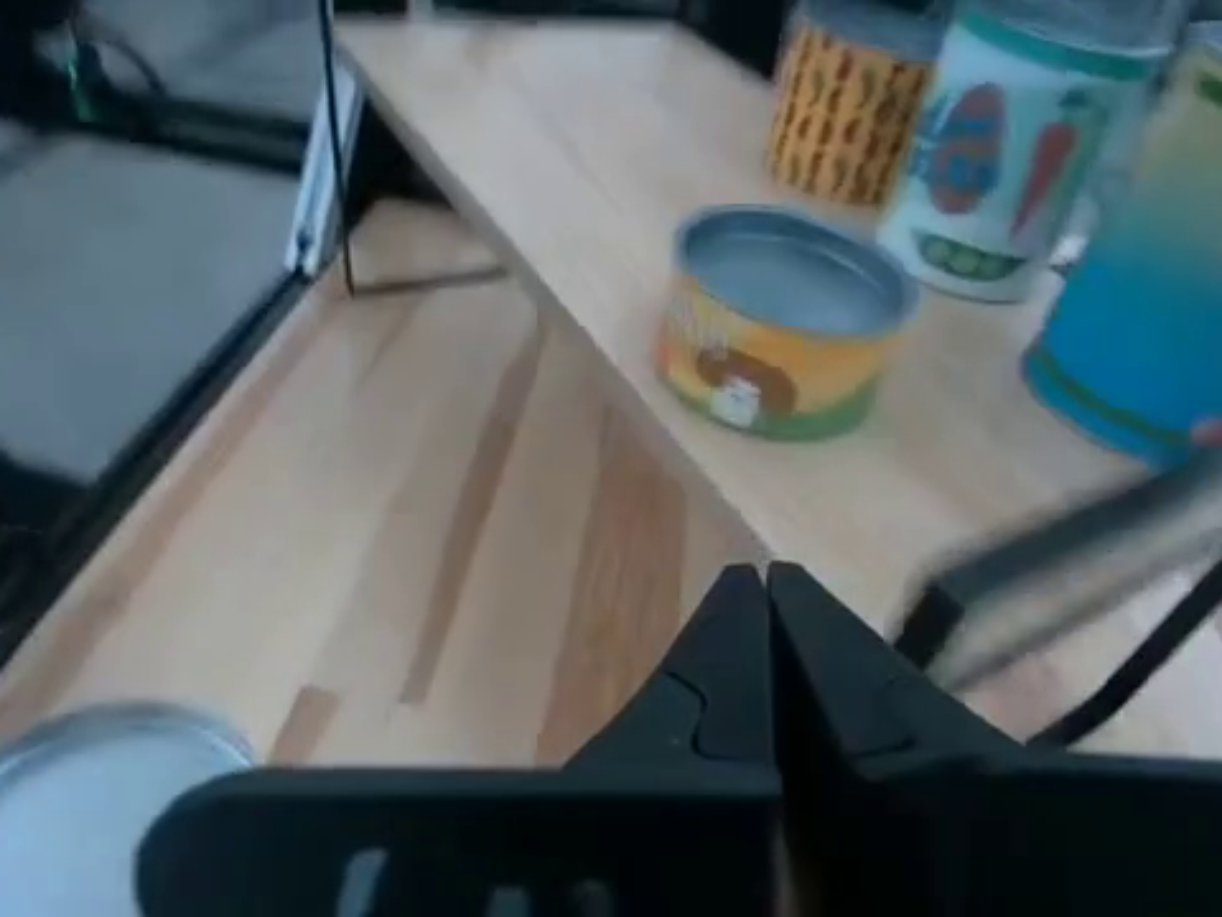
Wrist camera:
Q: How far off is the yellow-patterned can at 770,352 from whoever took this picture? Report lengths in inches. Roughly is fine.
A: 8
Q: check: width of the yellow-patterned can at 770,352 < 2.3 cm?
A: Nope
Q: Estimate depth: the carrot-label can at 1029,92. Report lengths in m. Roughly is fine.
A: 0.24
